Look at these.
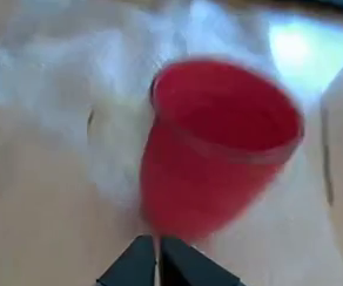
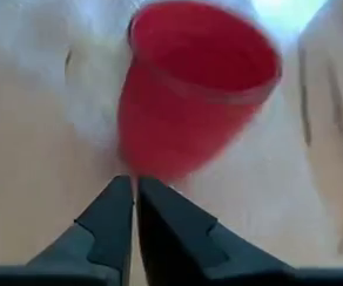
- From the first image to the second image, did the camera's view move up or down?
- down
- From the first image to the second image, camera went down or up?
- down
